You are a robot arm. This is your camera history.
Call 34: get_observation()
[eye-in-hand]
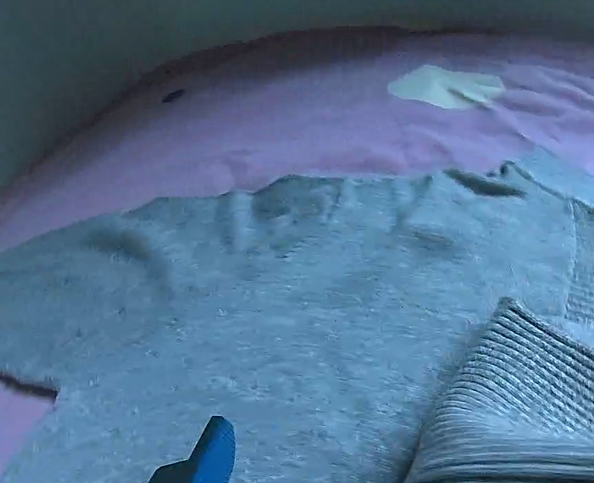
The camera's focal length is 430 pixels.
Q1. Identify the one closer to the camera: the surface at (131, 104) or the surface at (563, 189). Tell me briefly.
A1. the surface at (563, 189)

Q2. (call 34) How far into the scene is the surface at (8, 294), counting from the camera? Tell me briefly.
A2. Roughly 27.0 cm.

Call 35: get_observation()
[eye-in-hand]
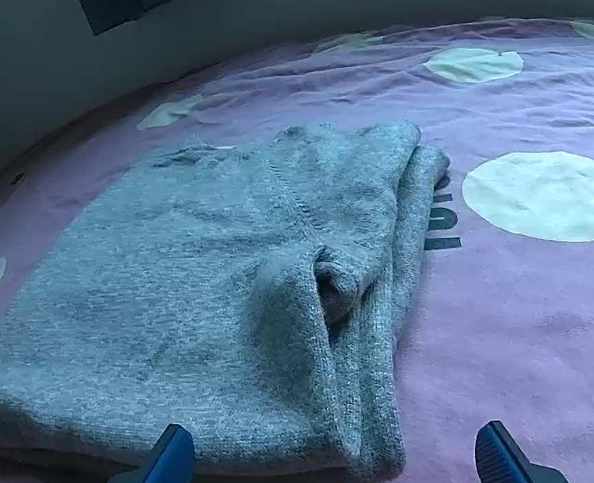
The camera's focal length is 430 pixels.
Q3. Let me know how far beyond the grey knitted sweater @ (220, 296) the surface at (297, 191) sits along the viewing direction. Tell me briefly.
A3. By about 5.6 cm.

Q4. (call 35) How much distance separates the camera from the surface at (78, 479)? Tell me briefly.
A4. Depth: 15.9 cm.

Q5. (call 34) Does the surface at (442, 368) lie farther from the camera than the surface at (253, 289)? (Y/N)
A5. N.

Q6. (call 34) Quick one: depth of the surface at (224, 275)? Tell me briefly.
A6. Its depth is about 20.8 cm.

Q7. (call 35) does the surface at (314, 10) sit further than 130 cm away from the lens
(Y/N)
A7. N.

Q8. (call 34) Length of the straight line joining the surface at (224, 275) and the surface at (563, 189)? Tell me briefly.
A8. About 18.2 cm apart.

